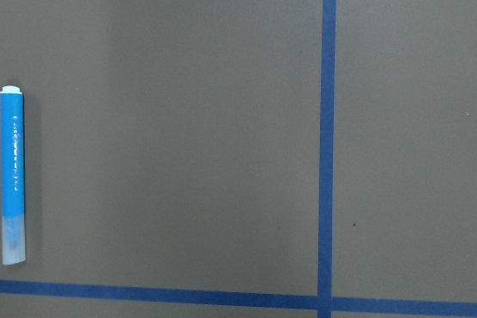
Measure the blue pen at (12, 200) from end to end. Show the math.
True size ≈ 13.4 cm
Endpoints: (11, 86), (13, 263)
Size in pixels = √((13 − 11)² + (263 − 86)²) = 177 px
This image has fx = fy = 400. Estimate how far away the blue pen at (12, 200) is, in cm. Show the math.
Depth = focal length × true size ÷ size in pixels = 400 × 13.4 ÷ 177 = 30.3 cm
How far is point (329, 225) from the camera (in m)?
0.293
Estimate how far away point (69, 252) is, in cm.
30.4
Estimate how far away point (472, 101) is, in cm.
29.2
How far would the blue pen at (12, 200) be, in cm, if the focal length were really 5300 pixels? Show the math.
Depth = focal length × true size ÷ size in pixels = 5300 × 13.4 ÷ 177 = 401.2 cm
